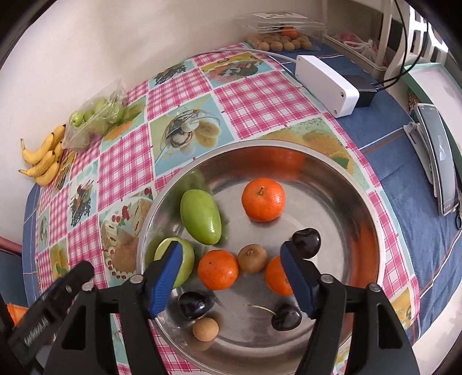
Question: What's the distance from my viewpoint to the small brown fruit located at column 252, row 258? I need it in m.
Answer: around 0.140 m

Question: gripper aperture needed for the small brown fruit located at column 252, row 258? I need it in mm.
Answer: around 26 mm

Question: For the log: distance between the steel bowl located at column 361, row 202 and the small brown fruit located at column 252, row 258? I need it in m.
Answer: around 0.111 m

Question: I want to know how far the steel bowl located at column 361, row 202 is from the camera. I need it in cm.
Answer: around 12.7 cm

